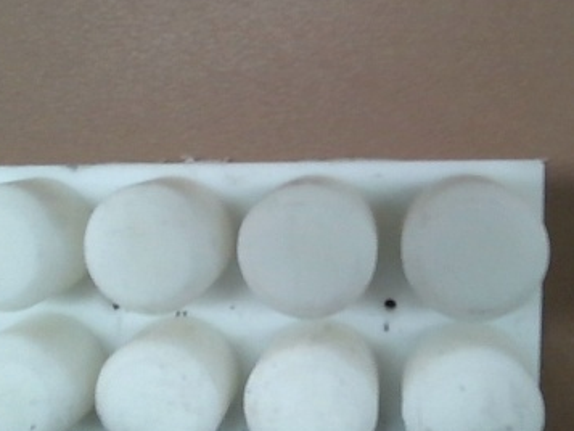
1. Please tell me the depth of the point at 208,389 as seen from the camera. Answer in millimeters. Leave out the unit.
125
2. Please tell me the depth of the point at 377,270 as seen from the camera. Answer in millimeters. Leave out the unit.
129
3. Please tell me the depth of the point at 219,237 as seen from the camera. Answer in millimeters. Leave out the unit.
125
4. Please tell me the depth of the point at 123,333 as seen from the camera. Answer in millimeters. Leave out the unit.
139
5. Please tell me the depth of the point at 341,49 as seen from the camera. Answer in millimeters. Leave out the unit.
135
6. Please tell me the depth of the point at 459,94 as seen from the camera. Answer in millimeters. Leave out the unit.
131
